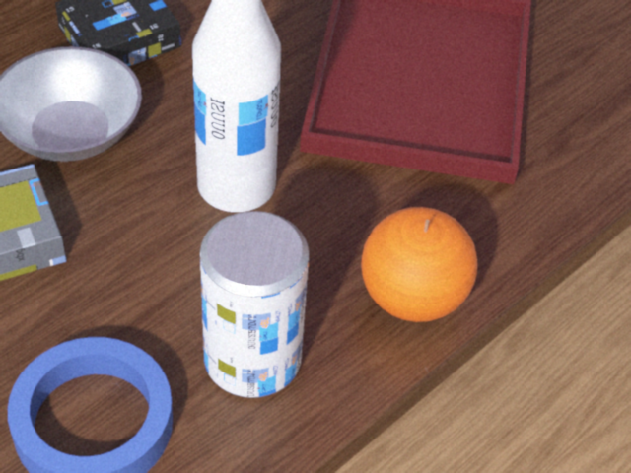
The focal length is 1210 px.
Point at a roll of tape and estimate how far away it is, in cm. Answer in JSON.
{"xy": [82, 364], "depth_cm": 80.4}
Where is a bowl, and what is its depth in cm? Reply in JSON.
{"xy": [67, 102], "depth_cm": 97.1}
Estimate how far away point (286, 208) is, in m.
0.918
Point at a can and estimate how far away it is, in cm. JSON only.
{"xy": [253, 303], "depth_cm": 72.3}
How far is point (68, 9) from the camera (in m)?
1.006
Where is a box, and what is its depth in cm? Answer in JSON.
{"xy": [120, 28], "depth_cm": 99.5}
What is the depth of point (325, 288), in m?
0.872
